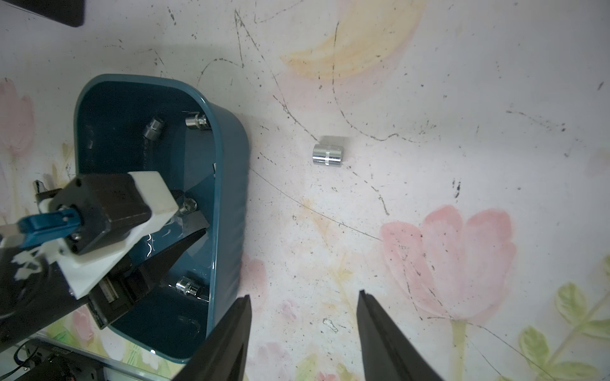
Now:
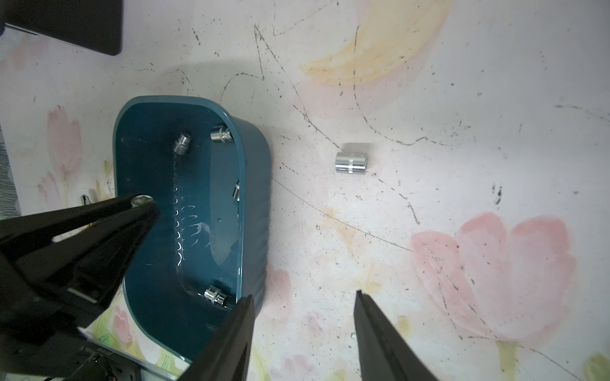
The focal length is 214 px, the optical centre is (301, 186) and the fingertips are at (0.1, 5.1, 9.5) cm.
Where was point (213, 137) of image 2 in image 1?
[188, 122]
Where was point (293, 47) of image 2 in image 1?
[274, 36]
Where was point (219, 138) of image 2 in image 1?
[195, 125]
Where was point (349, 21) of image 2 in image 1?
[330, 16]
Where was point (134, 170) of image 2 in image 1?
[98, 155]
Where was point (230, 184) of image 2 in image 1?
[204, 172]
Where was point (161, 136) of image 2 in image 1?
[131, 119]
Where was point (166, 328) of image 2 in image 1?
[135, 322]
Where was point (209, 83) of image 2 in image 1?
[185, 67]
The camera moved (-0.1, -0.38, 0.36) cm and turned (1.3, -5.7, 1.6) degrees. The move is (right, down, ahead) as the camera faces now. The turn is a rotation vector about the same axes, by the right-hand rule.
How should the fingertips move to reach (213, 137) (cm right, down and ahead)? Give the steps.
Match in image 1: (188, 122)
Lens distortion: small
Without the rotation = (188, 122) rotated by (-1.3, 5.7, -1.6) degrees = (213, 133)
Shift in y = 133 - 137 = -4 px, too small to triangulate
Depth by eye ≈ 23.0 cm
Right of the camera ≈ -9.5 cm
Down from the camera ≈ -5.0 cm
Offset = (right, down, depth) - fingertips = (-9.5, -5.0, 23.0) - (0.1, 5.1, 9.5) = (-9.6, -10.1, 13.5) cm
Would closing now pinch that exact spot? no
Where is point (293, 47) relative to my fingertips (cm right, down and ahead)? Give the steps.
Match in image 1: (274, 36)
Lens distortion: small
Without the rotation = (274, 36) rotated by (-1.3, 5.7, -1.6) degrees = (292, 45)
Shift in y = 45 - 47 = -2 px, too small to triangulate
Depth by eye ≈ 20.4 cm
Right of the camera ≈ -0.8 cm
Down from the camera ≈ -12.4 cm
Offset = (right, down, depth) - fingertips = (-0.8, -12.4, 20.4) - (0.1, 5.1, 9.5) = (-0.9, -17.5, 10.9) cm
Would closing now pinch that exact spot? no
